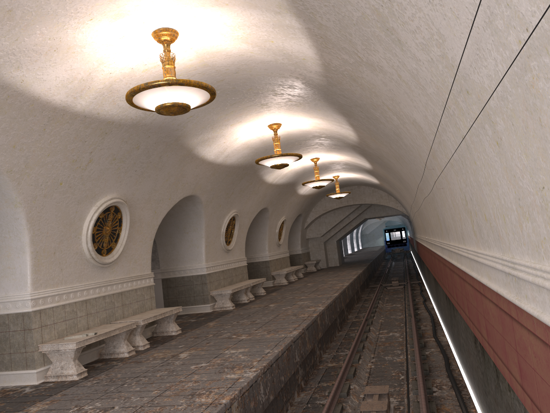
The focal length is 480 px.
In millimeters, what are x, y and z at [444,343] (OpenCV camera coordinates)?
(3614, 2927, 10158)

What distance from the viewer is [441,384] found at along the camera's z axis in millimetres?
7545

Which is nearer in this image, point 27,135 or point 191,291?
point 27,135

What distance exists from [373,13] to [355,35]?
78 centimetres

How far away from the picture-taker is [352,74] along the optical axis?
528 centimetres

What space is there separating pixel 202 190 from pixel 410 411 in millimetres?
6672

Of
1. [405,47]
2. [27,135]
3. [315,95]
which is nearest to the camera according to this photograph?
[405,47]

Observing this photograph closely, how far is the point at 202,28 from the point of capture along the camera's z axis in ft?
17.7

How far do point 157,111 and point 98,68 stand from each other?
1.07m

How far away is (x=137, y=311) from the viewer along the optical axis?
900 centimetres

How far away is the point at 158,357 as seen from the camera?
7.20 meters

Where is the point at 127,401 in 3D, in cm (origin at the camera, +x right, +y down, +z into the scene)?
(-158, 208, 510)

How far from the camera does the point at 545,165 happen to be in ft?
5.61

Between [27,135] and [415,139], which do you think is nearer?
[415,139]

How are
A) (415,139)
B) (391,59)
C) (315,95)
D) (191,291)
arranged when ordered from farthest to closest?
(191,291)
(315,95)
(415,139)
(391,59)

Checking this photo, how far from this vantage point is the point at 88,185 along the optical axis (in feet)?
24.2

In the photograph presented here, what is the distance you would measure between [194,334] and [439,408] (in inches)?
178

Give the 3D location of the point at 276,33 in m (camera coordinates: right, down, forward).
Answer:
(0.01, -1.88, 5.17)

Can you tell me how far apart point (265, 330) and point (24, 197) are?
4.45 metres

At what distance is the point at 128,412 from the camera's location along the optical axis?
15.5 ft

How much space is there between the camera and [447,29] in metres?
2.18

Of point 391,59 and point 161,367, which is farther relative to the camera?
point 161,367

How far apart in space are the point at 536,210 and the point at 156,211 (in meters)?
8.42
